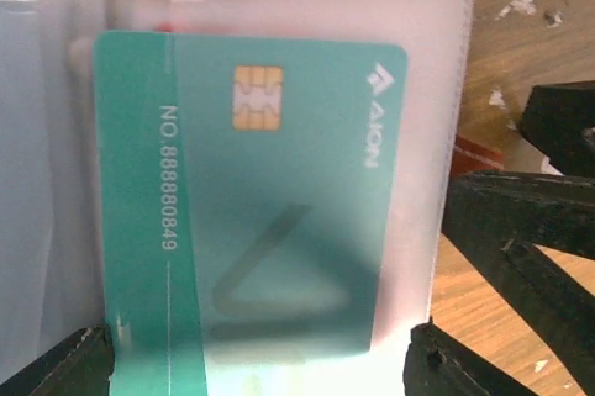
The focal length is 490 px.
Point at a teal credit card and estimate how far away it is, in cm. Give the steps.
Pixel: (247, 151)
Edges: (103, 238), (383, 238)
Apparent size = 383 - 103 = 280 px
Real size ≈ 5.4 cm
Distance from the camera = focal length · real size / apparent size = 490 · 5.4 / 280 = 9.4 cm
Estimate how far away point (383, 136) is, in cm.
9.0
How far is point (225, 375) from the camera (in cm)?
9.9
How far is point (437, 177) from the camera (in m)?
0.098
